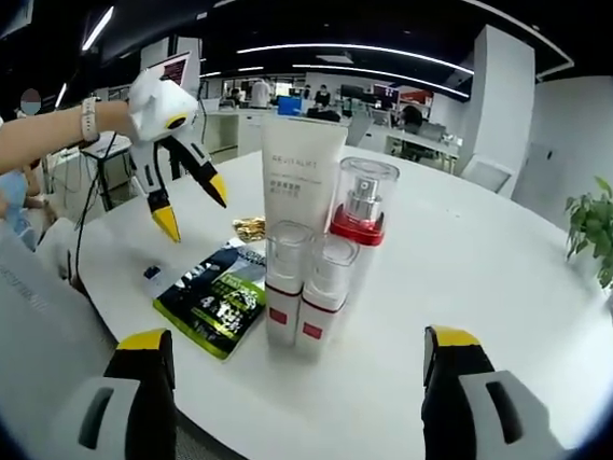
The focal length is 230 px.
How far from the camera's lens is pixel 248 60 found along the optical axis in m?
4.220

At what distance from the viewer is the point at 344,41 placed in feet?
11.315

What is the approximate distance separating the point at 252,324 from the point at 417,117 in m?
4.141

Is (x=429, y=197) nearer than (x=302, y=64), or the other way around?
(x=429, y=197)

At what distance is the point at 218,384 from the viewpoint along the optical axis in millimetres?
153

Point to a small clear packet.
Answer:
(154,275)

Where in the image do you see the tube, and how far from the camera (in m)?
(302, 177), 0.148 m

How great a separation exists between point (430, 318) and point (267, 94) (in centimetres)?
497.9

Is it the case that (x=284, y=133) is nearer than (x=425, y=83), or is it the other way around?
(x=284, y=133)

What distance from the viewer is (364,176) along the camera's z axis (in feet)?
0.442

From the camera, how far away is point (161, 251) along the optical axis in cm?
29.0

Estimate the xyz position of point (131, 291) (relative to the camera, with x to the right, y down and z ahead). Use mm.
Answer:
(-219, 78, 218)

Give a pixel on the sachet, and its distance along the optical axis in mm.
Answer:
(212, 308), 220 mm

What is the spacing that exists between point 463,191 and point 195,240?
91.1 centimetres

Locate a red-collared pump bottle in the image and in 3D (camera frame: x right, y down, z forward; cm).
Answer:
(359,225), at (3.4, -0.3, 14.5)

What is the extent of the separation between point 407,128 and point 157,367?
396.3cm

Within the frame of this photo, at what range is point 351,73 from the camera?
4321 millimetres

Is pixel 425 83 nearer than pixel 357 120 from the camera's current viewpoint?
No

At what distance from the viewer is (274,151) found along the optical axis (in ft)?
0.487

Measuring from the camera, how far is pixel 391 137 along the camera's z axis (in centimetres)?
219.9

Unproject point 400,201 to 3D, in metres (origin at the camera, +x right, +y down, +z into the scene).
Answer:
(0.235, -0.070, 0.535)
